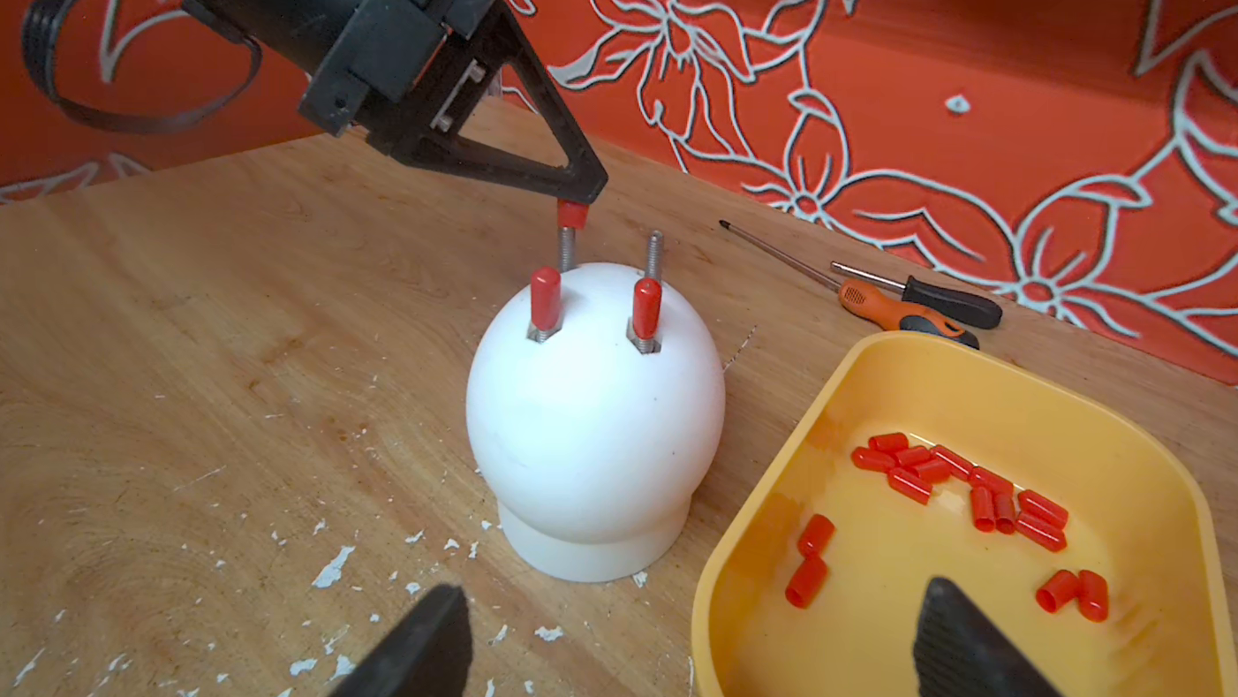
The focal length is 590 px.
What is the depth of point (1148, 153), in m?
0.463
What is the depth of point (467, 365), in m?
0.386
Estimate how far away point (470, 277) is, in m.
0.469
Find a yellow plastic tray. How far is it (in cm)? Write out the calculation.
Position in the image: (809, 679)
Edge pixels: (702, 575), (1220, 575)
Size in the image = 1220 - 702 = 518 px
True size ≈ 20.5 cm
Depth = focal length × true size / size in the image = 590 × 20.5 / 518 = 23.3 cm
